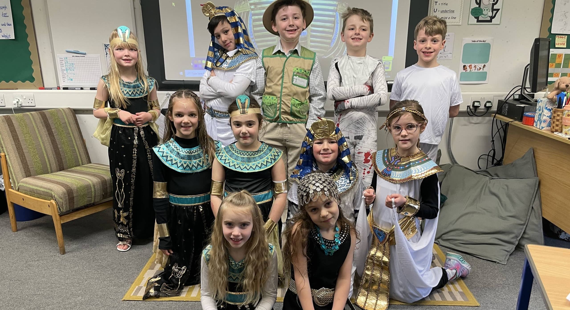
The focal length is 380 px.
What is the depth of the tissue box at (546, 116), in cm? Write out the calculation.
Opposite edges: (546, 97), (541, 129)
Physical size ≈ 20.9 cm
Size in the image = √((546 − 541)² + (129 − 97)²) = 32 px
Depth = focal length × physical size / size in the image = 380 × 20.9 / 32 = 248.2 cm
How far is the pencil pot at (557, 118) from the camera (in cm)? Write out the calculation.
Opposite edges: (555, 107), (553, 132)
Physical size ≈ 15.6 cm
Size in the image = √((555 − 553)² + (132 − 107)²) = 25 px
Depth = focal length × physical size / size in the image = 380 × 15.6 / 25 = 237.1 cm
